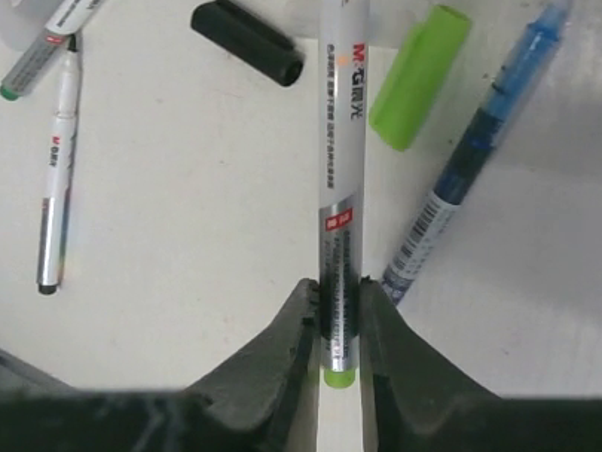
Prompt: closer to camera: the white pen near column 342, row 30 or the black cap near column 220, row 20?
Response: the white pen

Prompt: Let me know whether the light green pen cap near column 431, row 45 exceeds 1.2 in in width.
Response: no

